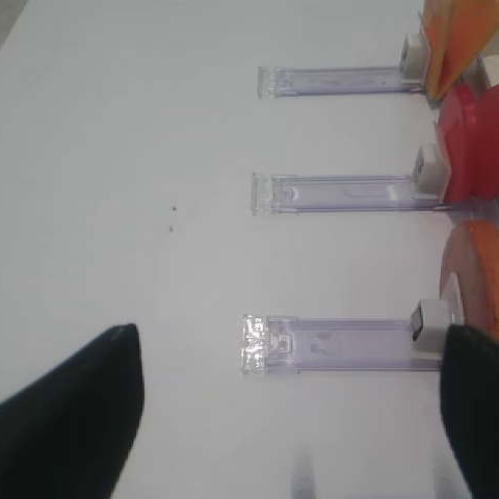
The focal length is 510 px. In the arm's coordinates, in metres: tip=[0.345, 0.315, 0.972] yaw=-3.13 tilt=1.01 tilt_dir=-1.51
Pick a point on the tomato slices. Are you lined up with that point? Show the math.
Tomato slices: at (483, 140)
Going straight down, the gripper lands at: (315, 493)
Error right in the image ≈ 0.122 m
Error up in the image ≈ 0.197 m
Image right, in the arm's axes = (cos(yaw), sin(yaw)) = (cos(-3.13), sin(-3.13)) = (-1.000, -0.012)
Image up, in the arm's axes = (-sin(yaw), cos(yaw)) = (0.012, -1.000)
Move = error right × image right + error up × image up = 0.122 × (-1.000, -0.012) + 0.197 × (0.012, -1.000) = (-0.120, -0.198) m
New position = tip + move = (0.345, 0.315) + (-0.120, -0.198) = (0.225, 0.117) m
Length of the move = √((-0.120)² + (-0.198)²) = 0.232 m
Lined up (within 0.02 m)? 0.232 ≥ 0.02, so no
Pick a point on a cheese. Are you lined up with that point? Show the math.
Cheese: at (460, 31)
Going straight down, the gripper lands at: (315, 493)
Error right in the image ≈ 0.134 m
Error up in the image ≈ 0.325 m
Image right, in the arm's axes = (cos(yaw), sin(yaw)) = (cos(-3.13), sin(-3.13)) = (-1.000, -0.012)
Image up, in the arm's axes = (-sin(yaw), cos(yaw)) = (0.012, -1.000)
Move = error right × image right + error up × image up = 0.134 × (-1.000, -0.012) + 0.325 × (0.012, -1.000) = (-0.130, -0.327) m
New position = tip + move = (0.345, 0.315) + (-0.130, -0.327) = (0.215, -0.012) m
Length of the move = √((-0.130)² + (-0.327)²) = 0.352 m
Lined up (within 0.02 m)? 0.352 ≥ 0.02, so no
